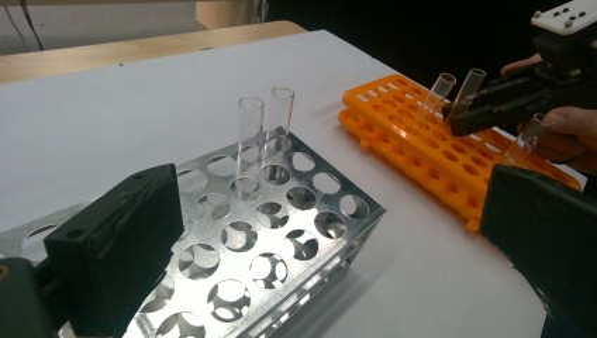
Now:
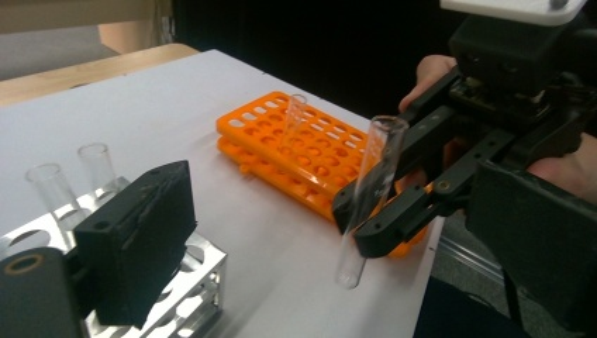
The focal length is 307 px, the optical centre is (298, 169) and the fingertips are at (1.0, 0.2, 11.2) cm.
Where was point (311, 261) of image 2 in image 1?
[430, 241]
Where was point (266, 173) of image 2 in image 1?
[387, 151]
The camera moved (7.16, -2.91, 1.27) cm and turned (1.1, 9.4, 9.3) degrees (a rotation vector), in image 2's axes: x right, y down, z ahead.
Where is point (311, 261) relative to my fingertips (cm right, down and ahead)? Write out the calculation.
In image 1: (430, 241)
Lens distortion: small
Without the rotation = (430, 241) rotated by (-1.1, -9.4, -9.3) degrees = (384, 226)
Shift in x = 384 - 311 = 73 px
Pixels from centre = 384 - 298 = 86 px
Depth = (focal length × move right - pixels from centre × move ahead) / shift = (307 × 7.16 - 86 × 1.27) / 73 = (2198.12 - 109.22) / 73 = 2088.9 / 73 = 28.6 cm
Right of the camera = (x - centre x) × depth / focal length = (311 - 298) × 28.6 / 307 = 1.2 cm
Down from the camera = (y - centre y) × depth / focal length = (261 - 169) × 28.6 / 307 = 8.6 cm
From the fingertips = (right, down, depth) - fingertips = (1.2, 8.6, 28.6) - (1.0, 0.2, 11.2) = (0.2, 8.4, 17.4) cm
Is that point where the fingertips would close? no
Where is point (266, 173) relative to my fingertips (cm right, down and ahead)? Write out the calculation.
In image 1: (387, 151)
Lens distortion: small
Without the rotation = (387, 151) rotated by (-1.1, -9.4, -9.3) degrees = (331, 148)
Shift in x = 331 - 266 = 65 px
Pixels from centre = 331 - 298 = 33 px
Depth = (focal length × move right - pixels from centre × move ahead) / shift = (307 × 7.16 - 33 × 1.27) / 65 = (2198.12 - 41.91) / 65 = 2156.21 / 65 = 33.2 cm
Right of the camera = (x - centre x) × depth / focal length = (266 - 298) × 33.2 / 307 = -3.5 cm
Down from the camera = (y - centre y) × depth / focal length = (173 - 169) × 33.2 / 307 = 0.4 cm
From the fingertips = (right, down, depth) - fingertips = (-3.5, 0.4, 33.2) - (1.0, 0.2, 11.2) = (-4.5, 0.2, 22.0) cm
Is that point where the fingertips would close? no
